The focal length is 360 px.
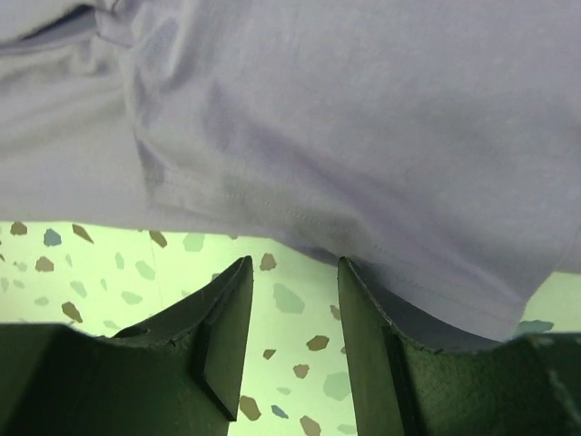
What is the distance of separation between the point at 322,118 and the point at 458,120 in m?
0.05

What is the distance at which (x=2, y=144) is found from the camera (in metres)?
0.23

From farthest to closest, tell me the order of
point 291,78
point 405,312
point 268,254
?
1. point 268,254
2. point 291,78
3. point 405,312

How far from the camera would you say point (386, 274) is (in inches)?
6.28

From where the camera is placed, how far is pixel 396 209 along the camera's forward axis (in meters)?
0.15

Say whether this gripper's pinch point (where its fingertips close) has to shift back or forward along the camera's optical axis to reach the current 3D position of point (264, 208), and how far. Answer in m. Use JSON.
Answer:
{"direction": "forward", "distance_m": 0.019}

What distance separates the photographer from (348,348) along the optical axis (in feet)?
0.41

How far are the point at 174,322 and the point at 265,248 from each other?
0.342 ft

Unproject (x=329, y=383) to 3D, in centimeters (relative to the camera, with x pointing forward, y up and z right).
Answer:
(19.6, -8.8, 1.8)

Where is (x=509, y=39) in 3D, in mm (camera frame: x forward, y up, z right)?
(123, 64, 74)

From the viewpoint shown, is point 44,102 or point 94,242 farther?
point 94,242

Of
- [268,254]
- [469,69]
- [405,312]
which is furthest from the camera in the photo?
[268,254]

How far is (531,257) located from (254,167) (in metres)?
0.12

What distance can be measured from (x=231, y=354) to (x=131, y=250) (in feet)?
0.47

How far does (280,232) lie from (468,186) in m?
0.09

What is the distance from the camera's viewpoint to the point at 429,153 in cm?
14.4

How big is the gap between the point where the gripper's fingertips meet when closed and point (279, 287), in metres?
0.04

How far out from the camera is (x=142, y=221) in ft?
0.68

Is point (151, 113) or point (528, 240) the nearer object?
point (528, 240)

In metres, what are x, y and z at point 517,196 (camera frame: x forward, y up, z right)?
(0.138, 0.010, 0.086)

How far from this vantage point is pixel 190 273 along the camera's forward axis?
8.17 inches

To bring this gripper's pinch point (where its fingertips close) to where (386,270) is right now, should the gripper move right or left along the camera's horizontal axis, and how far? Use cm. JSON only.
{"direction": "right", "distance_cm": 4.1}

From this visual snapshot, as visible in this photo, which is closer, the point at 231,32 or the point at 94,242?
the point at 231,32

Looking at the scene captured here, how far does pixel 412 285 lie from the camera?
15.7cm

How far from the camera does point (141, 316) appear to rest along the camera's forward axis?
0.765 ft

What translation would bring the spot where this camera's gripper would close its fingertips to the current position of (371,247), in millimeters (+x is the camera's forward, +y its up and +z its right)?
(7, 7, 34)

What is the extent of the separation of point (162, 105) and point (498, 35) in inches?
5.47
